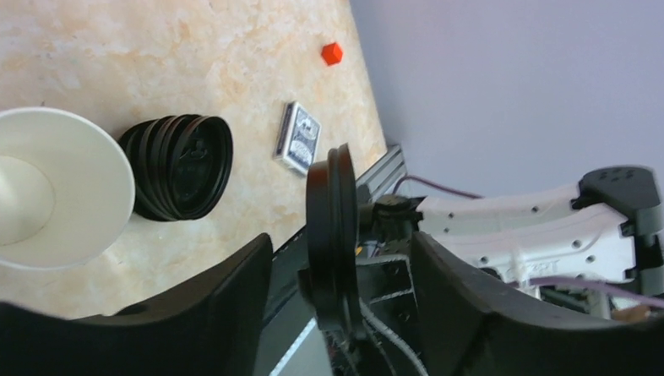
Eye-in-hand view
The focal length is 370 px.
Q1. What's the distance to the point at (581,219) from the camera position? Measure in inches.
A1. 13.8 inches

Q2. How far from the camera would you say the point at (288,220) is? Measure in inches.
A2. 19.9 inches

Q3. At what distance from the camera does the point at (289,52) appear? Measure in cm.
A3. 54.3 centimeters

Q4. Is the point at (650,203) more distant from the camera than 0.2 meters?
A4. yes

